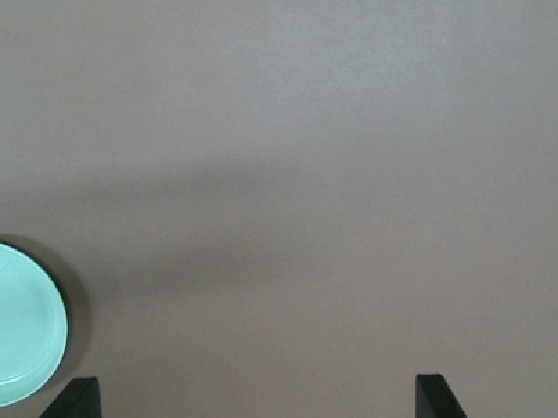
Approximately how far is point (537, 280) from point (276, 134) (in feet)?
1.156

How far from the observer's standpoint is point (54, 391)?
25.40 inches

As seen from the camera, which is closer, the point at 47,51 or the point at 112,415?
the point at 47,51

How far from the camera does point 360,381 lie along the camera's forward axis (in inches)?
25.48

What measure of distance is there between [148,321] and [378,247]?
0.279m

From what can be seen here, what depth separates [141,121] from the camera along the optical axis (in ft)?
1.910

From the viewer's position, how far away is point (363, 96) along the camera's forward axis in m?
0.579

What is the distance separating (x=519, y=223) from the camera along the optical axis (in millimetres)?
610

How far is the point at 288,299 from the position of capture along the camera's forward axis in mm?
626

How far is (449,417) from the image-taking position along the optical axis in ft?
0.408

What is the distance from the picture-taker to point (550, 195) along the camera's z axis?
60.4 centimetres

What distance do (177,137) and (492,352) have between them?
1.469 feet

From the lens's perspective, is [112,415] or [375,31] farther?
[112,415]

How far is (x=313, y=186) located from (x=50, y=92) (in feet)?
0.989

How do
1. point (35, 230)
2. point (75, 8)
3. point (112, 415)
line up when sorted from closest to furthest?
point (75, 8) < point (35, 230) < point (112, 415)

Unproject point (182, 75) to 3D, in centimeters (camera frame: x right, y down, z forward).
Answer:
(-10.4, -14.4, 57.3)

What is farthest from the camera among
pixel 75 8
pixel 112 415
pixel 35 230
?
pixel 112 415

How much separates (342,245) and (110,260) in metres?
0.264

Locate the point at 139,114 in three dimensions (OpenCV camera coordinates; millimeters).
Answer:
(-151, -103, 581)

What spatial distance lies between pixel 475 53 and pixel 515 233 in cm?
21.1

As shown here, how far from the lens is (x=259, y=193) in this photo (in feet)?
1.968

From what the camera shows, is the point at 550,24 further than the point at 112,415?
No

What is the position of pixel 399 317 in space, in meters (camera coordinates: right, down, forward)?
(0.142, 0.127, 0.631)
